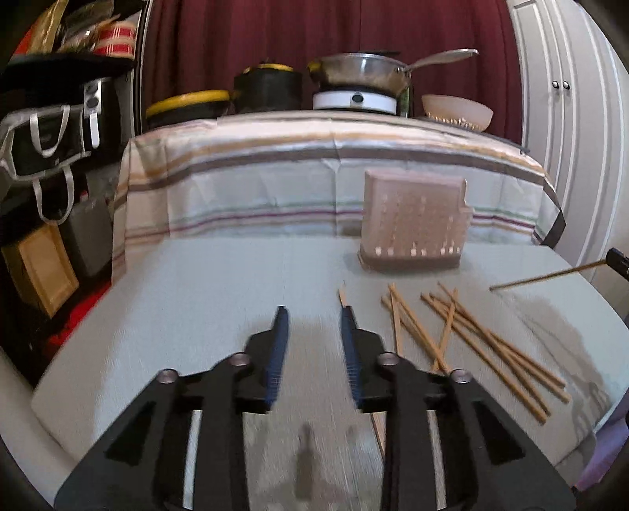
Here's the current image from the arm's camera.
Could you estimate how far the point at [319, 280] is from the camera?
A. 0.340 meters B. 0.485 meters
A

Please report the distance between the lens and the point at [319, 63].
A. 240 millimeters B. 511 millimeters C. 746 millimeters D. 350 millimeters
B

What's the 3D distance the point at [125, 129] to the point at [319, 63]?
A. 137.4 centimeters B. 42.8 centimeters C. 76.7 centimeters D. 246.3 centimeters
C

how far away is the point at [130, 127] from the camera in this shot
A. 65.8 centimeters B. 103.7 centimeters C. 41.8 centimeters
A

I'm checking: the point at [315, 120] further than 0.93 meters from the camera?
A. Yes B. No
B

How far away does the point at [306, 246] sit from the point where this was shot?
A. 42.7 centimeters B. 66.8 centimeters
A

